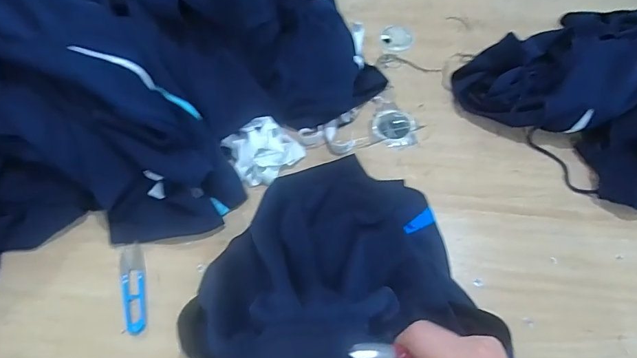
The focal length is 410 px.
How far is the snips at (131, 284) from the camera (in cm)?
54.0
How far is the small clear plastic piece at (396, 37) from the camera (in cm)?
73.2
